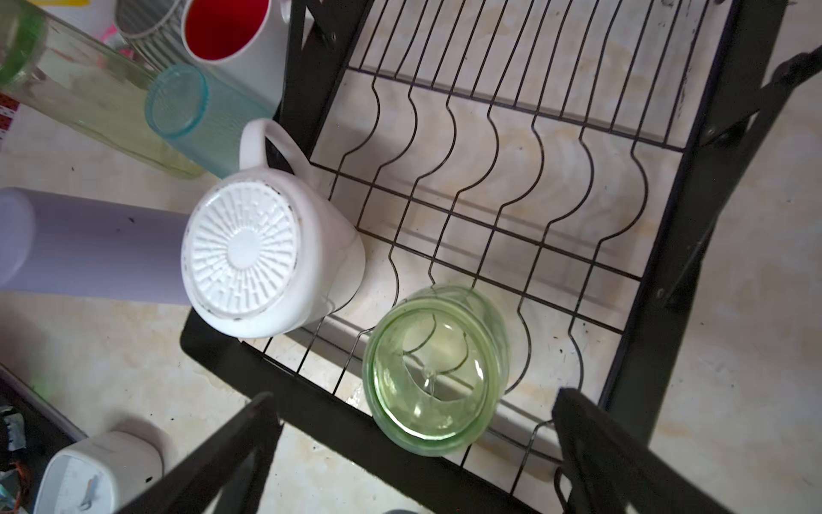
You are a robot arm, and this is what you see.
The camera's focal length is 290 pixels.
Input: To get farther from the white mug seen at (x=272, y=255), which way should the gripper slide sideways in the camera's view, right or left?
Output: Right
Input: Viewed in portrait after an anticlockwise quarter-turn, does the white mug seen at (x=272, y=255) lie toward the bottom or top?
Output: Bottom
